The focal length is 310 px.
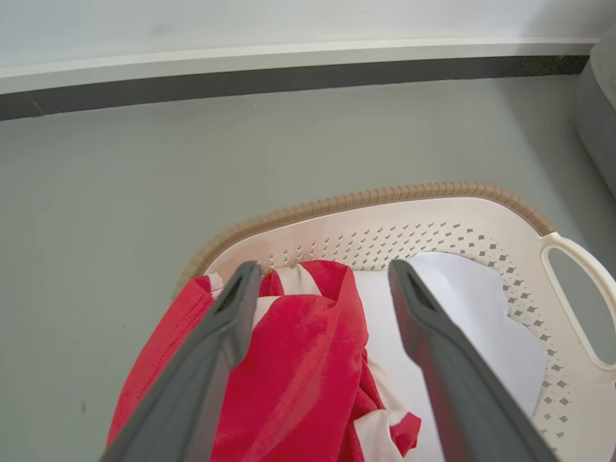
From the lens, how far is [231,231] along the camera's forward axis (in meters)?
0.231

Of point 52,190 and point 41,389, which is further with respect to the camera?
point 52,190

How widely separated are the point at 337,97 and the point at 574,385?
0.456 meters

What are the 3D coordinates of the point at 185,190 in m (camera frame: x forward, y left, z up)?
(0.404, 0.156, 0.052)

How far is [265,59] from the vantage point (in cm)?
42.5

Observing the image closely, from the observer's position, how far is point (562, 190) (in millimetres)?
461

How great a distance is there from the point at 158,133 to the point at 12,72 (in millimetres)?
170

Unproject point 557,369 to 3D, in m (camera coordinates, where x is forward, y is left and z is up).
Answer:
(0.238, -0.204, -0.114)

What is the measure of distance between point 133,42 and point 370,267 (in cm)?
38.6

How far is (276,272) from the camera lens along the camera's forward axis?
259 mm

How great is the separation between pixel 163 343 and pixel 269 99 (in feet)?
1.315

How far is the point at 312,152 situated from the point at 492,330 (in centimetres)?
31.2

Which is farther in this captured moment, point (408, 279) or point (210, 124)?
point (210, 124)

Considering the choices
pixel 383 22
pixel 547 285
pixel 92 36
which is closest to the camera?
pixel 547 285

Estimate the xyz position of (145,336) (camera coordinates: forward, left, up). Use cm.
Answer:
(32.5, 17.1, -11.1)

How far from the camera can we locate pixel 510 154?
18.99 inches

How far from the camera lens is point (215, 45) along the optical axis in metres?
0.406

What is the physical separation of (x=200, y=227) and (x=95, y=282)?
12.7cm

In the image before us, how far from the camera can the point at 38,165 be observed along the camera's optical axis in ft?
1.311

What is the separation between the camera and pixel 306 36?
0.421 metres

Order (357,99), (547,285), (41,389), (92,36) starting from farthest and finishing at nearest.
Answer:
(357,99), (92,36), (41,389), (547,285)

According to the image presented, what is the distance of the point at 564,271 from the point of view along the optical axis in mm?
398
